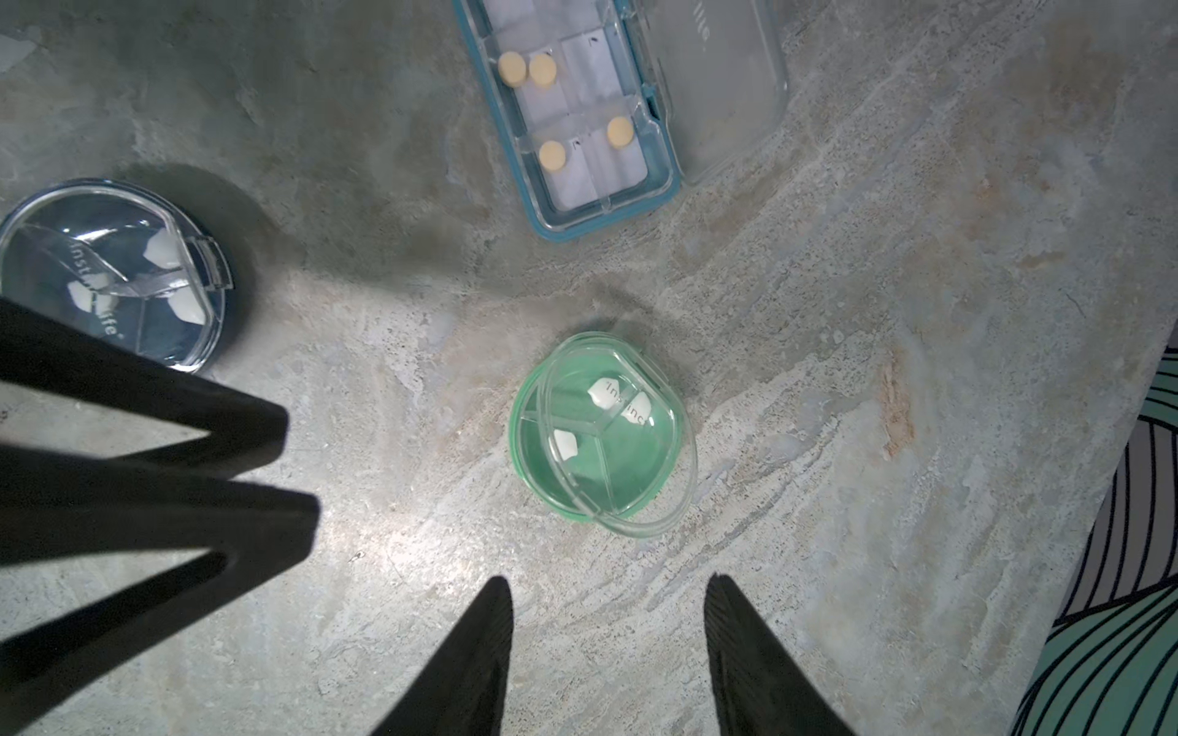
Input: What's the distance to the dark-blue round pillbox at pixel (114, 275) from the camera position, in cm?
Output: about 15.6 cm
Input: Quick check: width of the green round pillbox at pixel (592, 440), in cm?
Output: about 10.3 cm
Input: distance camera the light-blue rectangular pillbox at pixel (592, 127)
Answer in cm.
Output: about 18.2 cm
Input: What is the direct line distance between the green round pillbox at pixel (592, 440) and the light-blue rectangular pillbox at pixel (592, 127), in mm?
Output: about 129 mm
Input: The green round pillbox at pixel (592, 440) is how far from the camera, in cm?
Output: about 18.6 cm
